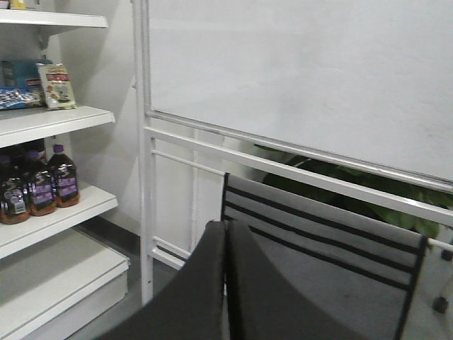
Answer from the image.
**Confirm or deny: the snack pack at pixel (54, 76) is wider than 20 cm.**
No.

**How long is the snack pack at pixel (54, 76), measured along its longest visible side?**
15.0 cm.

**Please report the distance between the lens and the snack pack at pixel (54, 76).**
115.6 cm.

